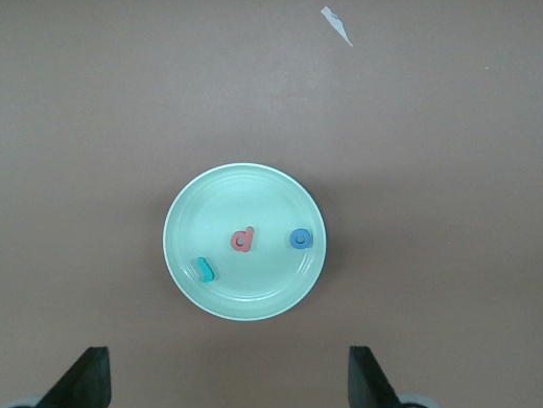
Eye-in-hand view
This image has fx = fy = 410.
Question: Is the closest approach of the TCP's axis to the green plate near (233,198) within 0.7in?
Answer: no

Question: tcp to the pinkish-red letter near (244,240) along the approach axis, how far
Report lengths in inches. Leave out the unit.
Answer: 13.5

Question: Does the extended centerline of the gripper come within 1.2in of the pinkish-red letter near (244,240)?
Answer: yes

